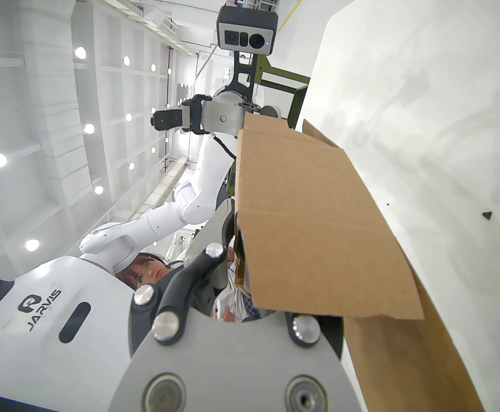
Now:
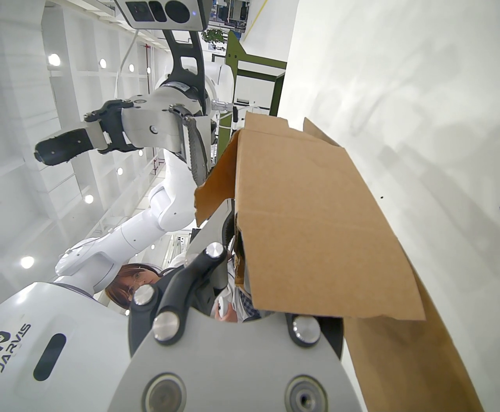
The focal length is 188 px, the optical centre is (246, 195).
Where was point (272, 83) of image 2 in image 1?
[292, 95]
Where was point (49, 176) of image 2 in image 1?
[63, 163]
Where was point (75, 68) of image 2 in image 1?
[99, 63]
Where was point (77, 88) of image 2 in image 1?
[100, 82]
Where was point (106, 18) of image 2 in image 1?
[134, 17]
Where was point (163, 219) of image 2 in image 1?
[186, 211]
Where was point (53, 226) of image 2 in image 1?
[62, 212]
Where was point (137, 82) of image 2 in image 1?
[157, 81]
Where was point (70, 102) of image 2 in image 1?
[92, 95]
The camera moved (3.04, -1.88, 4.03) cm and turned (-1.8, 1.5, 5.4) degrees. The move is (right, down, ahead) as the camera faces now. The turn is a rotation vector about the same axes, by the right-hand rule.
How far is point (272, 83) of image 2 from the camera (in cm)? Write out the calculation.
Match in image 1: (292, 95)
Lens distortion: small
Without the rotation = (292, 95) rotated by (1.8, -1.5, -5.4) degrees = (278, 84)
Disparity in x = 278 - 272 = 6 px, too small to triangulate
Depth ~ 102.7 cm
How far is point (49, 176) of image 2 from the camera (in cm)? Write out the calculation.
Match in image 1: (63, 163)
Lens distortion: too large to triangulate
Depth ~ 328.6 cm
